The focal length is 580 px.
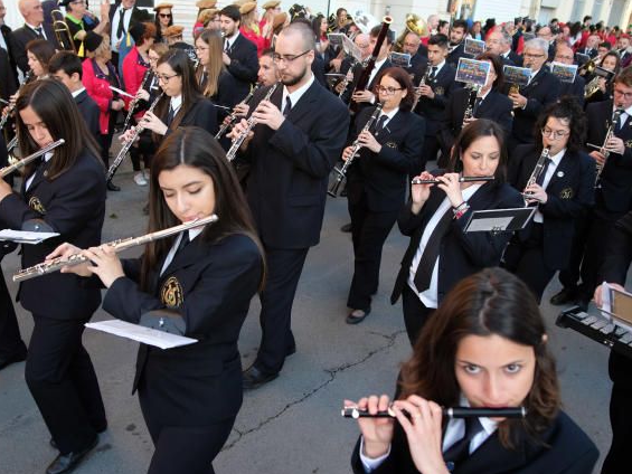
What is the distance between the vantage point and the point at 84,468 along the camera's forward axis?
10.8ft

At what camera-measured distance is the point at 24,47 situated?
8.12m

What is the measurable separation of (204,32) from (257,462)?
4672 mm

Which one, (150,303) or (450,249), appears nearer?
(150,303)

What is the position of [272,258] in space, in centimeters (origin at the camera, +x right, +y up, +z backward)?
(-31, -16, -402)

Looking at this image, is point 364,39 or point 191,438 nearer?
point 191,438

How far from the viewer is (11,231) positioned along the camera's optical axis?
2752mm

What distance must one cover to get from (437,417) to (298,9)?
12.1 m

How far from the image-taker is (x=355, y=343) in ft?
16.1

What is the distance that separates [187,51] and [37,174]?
2301mm

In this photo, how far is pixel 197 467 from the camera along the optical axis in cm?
224

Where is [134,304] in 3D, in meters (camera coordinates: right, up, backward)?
(-0.70, -0.26, -2.19)

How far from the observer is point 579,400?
4.42m

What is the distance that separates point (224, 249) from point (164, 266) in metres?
0.31

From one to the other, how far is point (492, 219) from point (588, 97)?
6.63 meters

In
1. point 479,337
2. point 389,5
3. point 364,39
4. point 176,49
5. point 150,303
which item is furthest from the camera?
point 389,5

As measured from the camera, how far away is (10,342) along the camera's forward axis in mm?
4135

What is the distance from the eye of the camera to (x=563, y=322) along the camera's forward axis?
246 cm

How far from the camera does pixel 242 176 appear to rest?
4621mm

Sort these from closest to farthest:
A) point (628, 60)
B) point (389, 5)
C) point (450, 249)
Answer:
point (450, 249)
point (628, 60)
point (389, 5)

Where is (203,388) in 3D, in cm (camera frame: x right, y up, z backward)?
(-45, -61, -226)

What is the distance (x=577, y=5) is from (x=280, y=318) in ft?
101

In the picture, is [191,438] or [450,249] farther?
[450,249]
